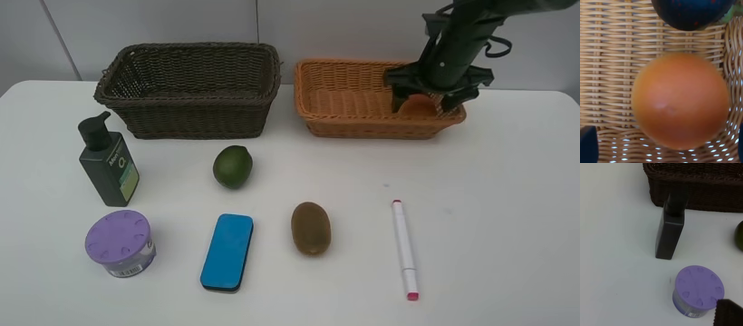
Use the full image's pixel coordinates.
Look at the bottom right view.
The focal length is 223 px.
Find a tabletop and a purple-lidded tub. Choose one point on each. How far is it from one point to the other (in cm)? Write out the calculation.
Tabletop: pixel (593, 237), depth ~ 46.3 cm
Purple-lidded tub: pixel (699, 290), depth ~ 34.6 cm
Difference across the image ~ 20.8 cm
Depth difference = 46.3 - 34.6 = 11.7 cm
Total distance = sqrt(difference across the image**2 + depth difference**2) = sqrt(20.8**2 + 11.7**2) = 23.9 cm
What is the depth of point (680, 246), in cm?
46.7
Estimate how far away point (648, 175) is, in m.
0.445
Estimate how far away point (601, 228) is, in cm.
47.9
